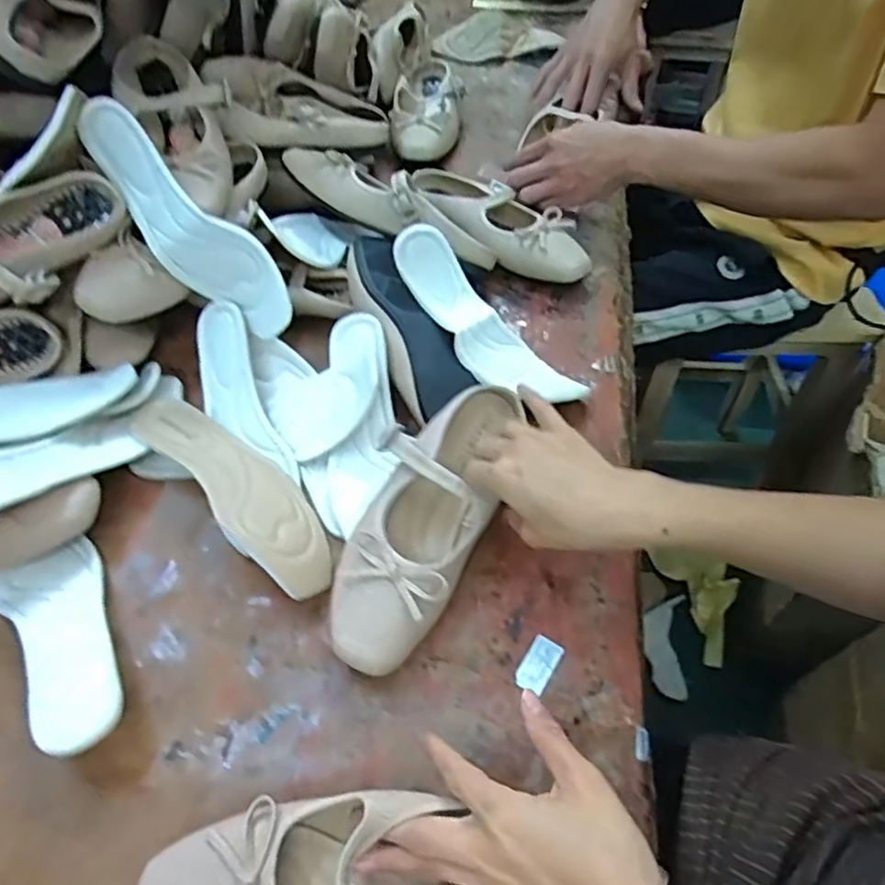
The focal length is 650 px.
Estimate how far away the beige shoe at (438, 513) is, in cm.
48.5
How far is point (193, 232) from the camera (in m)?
0.543
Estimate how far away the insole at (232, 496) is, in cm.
52.2
